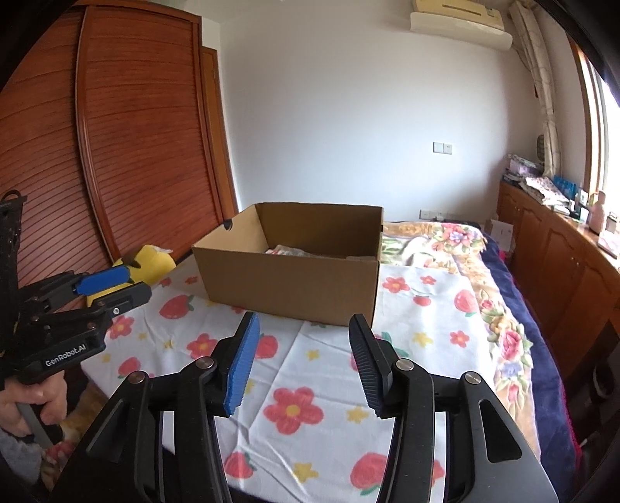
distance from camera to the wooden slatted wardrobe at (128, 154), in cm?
~67.2 cm

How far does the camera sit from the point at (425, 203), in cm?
~183.7 cm

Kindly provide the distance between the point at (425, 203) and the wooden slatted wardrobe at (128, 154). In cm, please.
~207.9 cm

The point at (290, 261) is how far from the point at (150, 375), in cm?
~28.1 cm

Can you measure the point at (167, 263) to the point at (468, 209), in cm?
~218.9 cm

